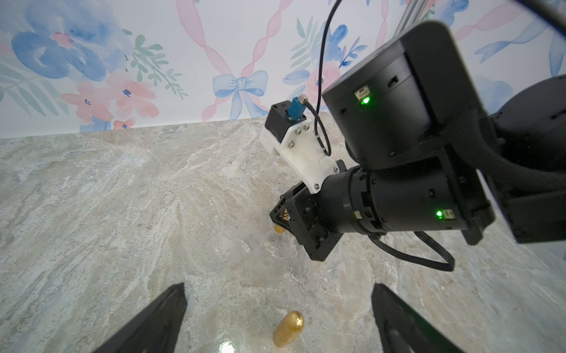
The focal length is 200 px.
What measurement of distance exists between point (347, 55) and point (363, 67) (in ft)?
1.910

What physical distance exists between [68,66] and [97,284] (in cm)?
34.3

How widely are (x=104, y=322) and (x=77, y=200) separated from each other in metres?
0.175

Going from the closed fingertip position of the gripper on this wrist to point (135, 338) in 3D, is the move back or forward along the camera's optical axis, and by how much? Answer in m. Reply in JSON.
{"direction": "back", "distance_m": 0.033}

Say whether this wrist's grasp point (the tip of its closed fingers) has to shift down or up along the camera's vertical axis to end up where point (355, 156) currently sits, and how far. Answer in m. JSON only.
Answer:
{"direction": "up", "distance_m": 0.066}

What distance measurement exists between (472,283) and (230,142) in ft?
1.667

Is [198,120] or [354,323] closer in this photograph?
[354,323]

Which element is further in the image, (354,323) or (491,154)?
(354,323)

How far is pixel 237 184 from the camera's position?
367 millimetres

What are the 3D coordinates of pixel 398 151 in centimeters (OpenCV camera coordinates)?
(7.4, -1.6, 12.4)

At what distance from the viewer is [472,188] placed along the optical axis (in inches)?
4.87

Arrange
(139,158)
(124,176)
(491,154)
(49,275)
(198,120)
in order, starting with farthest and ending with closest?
(198,120) > (139,158) > (124,176) > (49,275) > (491,154)

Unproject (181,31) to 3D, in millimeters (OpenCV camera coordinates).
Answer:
(-184, -262, 376)

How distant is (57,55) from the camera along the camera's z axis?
1.047ft

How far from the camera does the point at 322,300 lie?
0.859 ft

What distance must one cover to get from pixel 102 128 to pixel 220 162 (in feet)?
0.851

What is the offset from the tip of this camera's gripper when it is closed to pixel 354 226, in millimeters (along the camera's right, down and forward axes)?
(67, -11, 82)

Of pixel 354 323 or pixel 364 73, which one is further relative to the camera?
pixel 354 323

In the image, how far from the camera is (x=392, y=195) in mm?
145

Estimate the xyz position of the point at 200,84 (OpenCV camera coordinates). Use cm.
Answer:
(-17.9, -20.0, 45.0)

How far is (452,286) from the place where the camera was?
31.5 cm

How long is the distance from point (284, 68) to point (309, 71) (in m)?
0.084

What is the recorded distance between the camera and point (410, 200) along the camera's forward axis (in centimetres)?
13.7

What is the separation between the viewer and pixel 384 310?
85 millimetres

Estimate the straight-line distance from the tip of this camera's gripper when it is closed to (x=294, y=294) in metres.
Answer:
0.189

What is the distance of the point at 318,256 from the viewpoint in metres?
0.192

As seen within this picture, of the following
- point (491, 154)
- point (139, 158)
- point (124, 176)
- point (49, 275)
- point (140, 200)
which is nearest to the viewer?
point (491, 154)
